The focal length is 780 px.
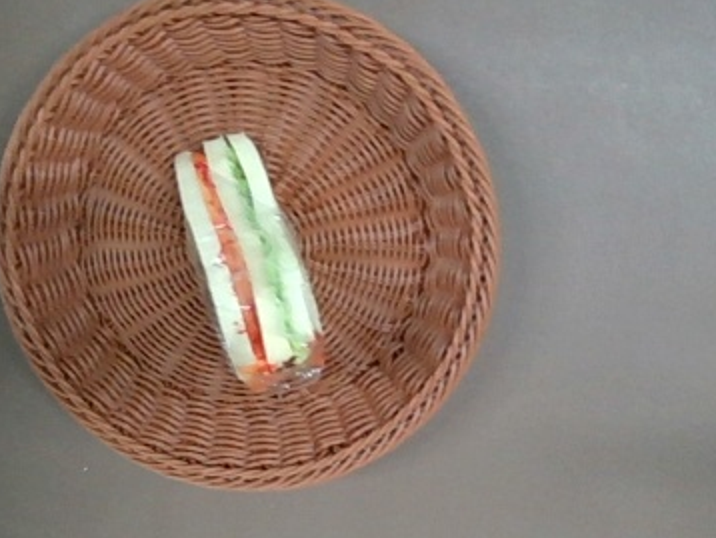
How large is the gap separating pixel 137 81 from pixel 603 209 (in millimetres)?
292

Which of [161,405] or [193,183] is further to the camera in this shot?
[161,405]

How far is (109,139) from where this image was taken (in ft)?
1.539

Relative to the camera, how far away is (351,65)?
17.45 inches

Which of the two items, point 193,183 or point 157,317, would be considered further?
point 157,317

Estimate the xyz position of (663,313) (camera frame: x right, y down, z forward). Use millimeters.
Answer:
(194, 29, 508)

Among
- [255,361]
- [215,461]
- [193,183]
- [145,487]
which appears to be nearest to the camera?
[255,361]

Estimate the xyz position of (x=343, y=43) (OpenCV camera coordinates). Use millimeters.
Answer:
(-9, -120, 423)

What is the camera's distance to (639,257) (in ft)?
1.644

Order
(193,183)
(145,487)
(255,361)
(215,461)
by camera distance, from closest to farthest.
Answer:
1. (255,361)
2. (193,183)
3. (215,461)
4. (145,487)

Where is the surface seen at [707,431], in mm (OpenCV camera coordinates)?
(231, 108, 523)

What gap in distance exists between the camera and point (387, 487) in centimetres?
52.8

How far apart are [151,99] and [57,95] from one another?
60 mm

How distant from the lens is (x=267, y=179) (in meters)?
0.435

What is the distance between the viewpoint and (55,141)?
0.442 m

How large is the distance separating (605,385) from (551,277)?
3.25 inches

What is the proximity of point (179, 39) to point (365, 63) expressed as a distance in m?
0.104

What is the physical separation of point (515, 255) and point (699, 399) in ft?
0.517

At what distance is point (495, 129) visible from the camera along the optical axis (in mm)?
485

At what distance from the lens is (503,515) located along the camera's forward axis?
53.3cm

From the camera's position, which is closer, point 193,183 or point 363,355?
point 193,183

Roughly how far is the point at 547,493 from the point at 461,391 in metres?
0.096

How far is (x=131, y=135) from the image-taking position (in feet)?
1.536
